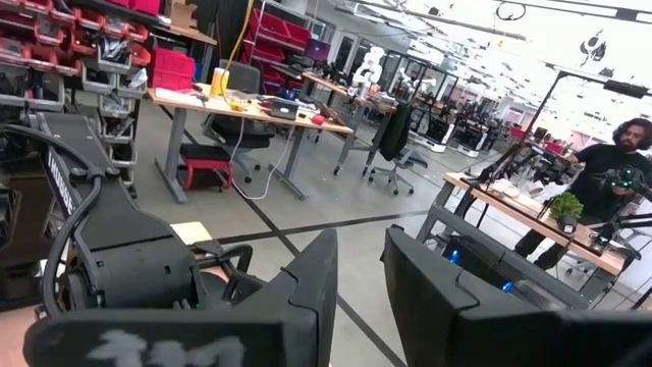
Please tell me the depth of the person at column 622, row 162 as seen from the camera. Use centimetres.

241.6 cm

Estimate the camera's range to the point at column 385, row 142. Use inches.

164.1 in

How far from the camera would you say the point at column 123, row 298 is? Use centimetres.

19.4 cm

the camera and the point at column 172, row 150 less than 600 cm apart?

yes

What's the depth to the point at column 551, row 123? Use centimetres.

276.5 cm

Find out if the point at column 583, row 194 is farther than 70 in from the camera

yes

